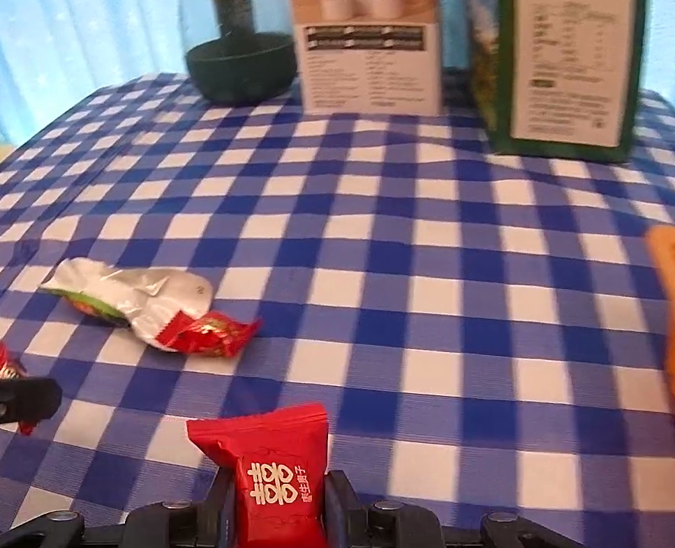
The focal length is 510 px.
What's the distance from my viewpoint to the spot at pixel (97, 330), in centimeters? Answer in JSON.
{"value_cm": 28.6}
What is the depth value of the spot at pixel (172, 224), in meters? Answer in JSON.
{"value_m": 0.361}
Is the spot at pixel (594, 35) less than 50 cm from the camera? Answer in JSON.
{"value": true}
